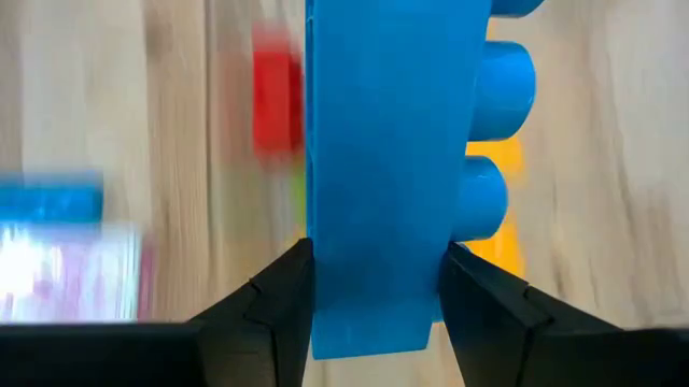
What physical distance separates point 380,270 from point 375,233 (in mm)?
12

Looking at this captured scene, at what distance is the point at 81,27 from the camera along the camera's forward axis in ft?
0.805

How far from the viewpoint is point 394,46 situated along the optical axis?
0.074m

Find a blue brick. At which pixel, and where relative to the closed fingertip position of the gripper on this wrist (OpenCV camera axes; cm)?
(376, 171), offset (-0.3, -2.4, -2.4)

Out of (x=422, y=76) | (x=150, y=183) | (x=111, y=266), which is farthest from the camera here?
(x=150, y=183)

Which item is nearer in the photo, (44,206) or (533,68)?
(533,68)

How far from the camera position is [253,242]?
226 mm

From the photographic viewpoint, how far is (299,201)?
227mm

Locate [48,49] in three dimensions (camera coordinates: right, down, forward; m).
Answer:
(-0.208, -0.102, 0.244)

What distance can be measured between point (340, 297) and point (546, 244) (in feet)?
0.575

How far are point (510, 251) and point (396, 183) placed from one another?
5.10 inches

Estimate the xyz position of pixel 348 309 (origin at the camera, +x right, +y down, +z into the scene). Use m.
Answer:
(0.001, 0.033, 0.101)

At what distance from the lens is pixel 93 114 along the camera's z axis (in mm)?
238

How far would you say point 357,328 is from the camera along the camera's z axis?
10.5cm

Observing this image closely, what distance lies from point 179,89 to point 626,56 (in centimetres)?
29.9

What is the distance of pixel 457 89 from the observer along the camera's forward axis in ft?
0.262

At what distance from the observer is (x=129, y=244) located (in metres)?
0.209

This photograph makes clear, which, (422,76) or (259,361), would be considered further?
(422,76)
